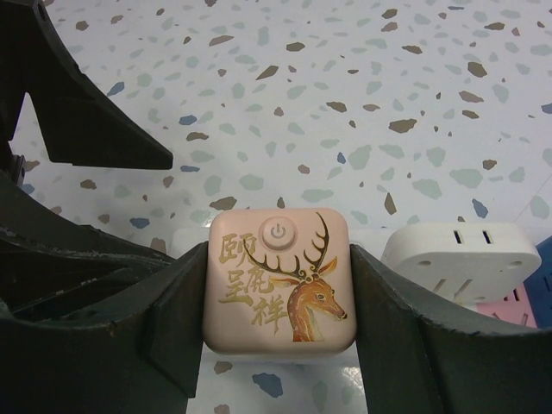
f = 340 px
**Question:** please estimate depth for pixel [386, 272]
(in millimeters)
**Answer:** 109 millimeters

**Question:** Of pixel [272, 12] and pixel [347, 288], is the latter farther from the camera? Answer yes or no.
**Answer:** No

**Question:** What's the depth of pixel [374, 25] in this frame? (in millimeters)
**Answer:** 350 millimeters

**Question:** What is the depth value of pixel [220, 62]? (in millimeters)
**Answer:** 336 millimeters

**Question:** Camera distance of pixel [303, 301]? (in millimeters)
**Answer:** 122 millimeters

**Question:** What's the 3D distance pixel [220, 62] to pixel [386, 272]? (in millimeters)
**Answer:** 298 millimeters

**Question:** depth of pixel [381, 203]
(in millimeters)
**Answer:** 252 millimeters

